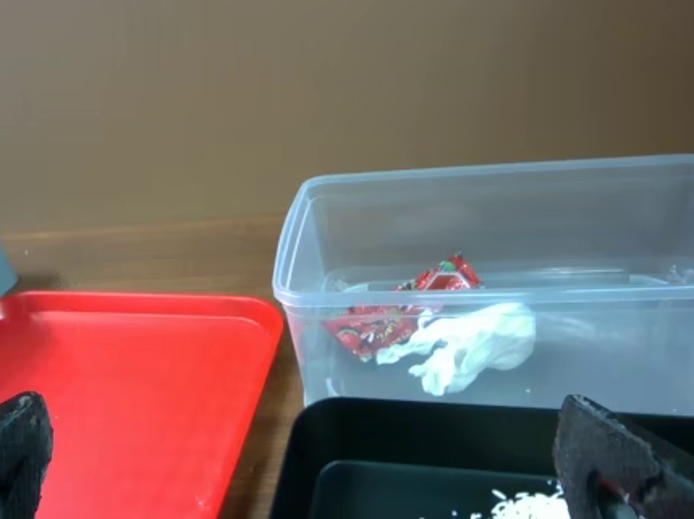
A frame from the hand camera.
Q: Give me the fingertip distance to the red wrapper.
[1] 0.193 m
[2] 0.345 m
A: [1] 0.193 m
